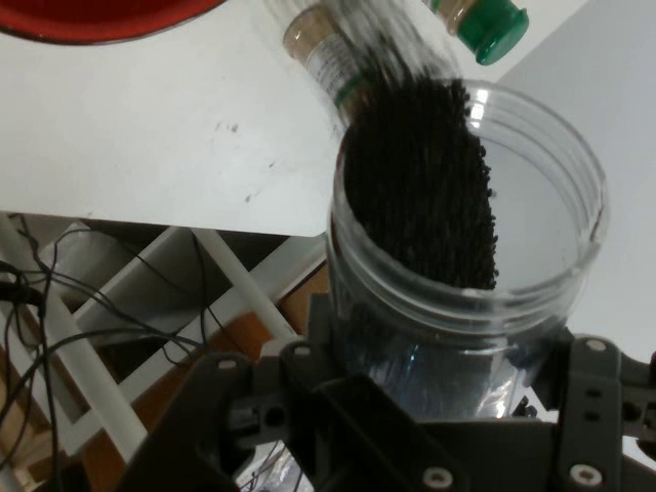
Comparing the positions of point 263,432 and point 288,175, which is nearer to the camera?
point 263,432

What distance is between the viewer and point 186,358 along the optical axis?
1.263 meters

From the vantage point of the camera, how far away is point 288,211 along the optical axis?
26.82 inches

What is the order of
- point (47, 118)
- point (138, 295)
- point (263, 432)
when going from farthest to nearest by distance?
point (138, 295), point (47, 118), point (263, 432)

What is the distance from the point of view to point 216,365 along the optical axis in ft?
0.451

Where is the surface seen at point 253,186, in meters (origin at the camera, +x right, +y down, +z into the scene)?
(-0.068, -0.054, 0.561)

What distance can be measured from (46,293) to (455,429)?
0.676 meters

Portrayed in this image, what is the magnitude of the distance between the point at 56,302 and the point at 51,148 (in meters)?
0.509

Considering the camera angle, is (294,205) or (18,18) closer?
(18,18)

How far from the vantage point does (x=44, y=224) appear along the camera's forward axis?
4.437ft

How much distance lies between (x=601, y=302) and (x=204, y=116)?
2.421 feet

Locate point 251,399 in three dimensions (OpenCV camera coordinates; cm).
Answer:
(-1.7, 3.3, 13.4)

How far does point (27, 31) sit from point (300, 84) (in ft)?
0.932

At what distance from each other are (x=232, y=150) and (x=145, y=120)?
0.358ft

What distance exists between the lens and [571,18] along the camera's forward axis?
3.062 feet

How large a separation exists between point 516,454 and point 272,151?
1.451 ft

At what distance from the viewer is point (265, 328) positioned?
1.236 metres

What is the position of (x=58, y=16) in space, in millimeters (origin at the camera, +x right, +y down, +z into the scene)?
(-87, -74, 202)

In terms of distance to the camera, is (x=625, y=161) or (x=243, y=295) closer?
(x=625, y=161)

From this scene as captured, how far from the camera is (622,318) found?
0.926m

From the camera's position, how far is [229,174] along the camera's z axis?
511 mm

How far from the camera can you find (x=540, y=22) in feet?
2.317

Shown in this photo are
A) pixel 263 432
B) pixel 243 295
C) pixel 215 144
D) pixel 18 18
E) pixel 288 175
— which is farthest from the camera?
pixel 243 295
